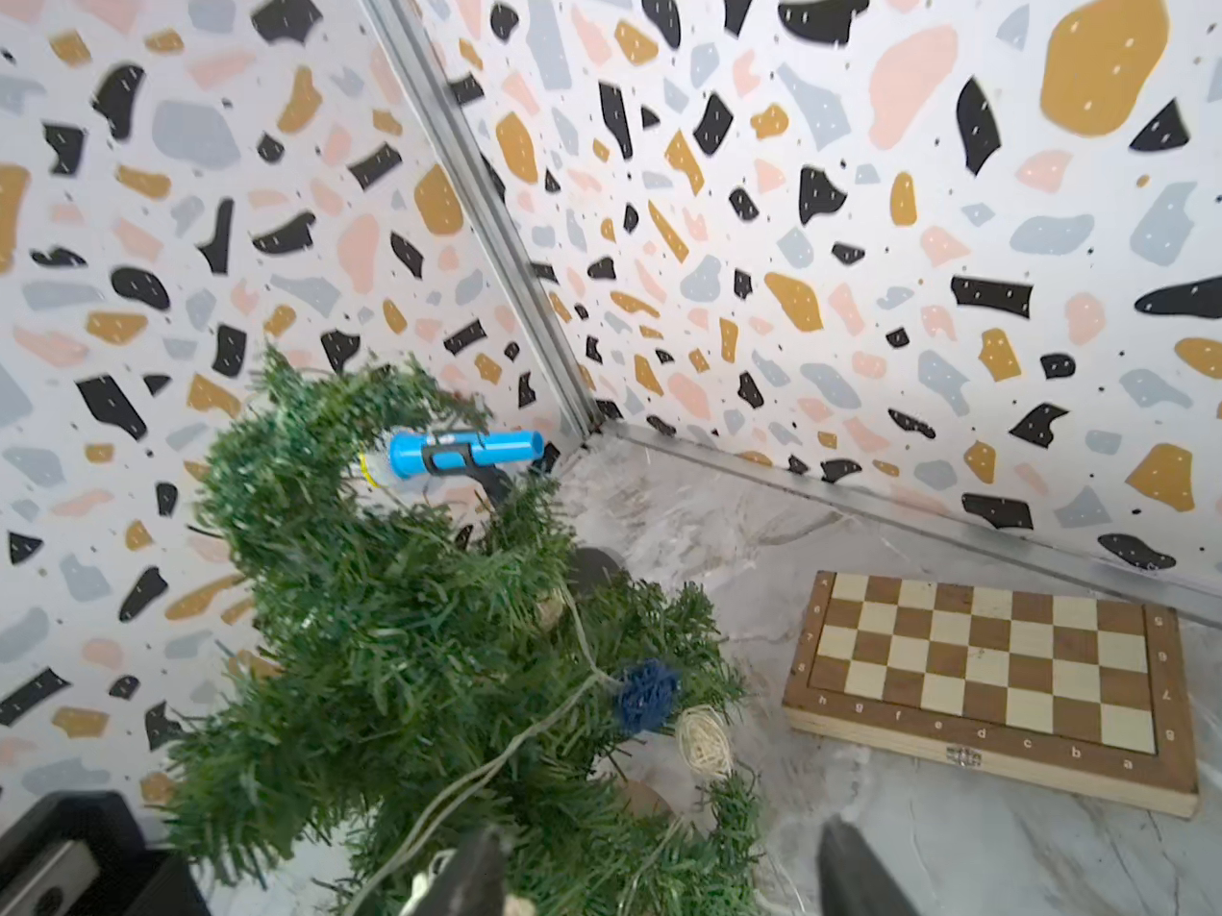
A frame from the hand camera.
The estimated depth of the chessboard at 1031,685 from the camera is 0.423 metres.
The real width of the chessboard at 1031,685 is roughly 0.125 metres.
